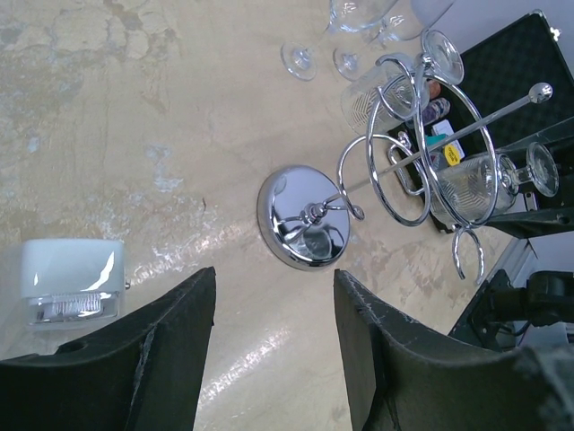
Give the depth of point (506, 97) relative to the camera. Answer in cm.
72.3cm or so.

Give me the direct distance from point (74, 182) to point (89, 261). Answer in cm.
My estimate is 22.5cm.

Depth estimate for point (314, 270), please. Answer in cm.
About 47.4cm from the camera.

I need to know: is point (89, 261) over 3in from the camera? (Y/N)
Y.

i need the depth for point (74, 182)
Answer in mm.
335mm.

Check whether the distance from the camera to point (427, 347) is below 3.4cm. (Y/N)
N.

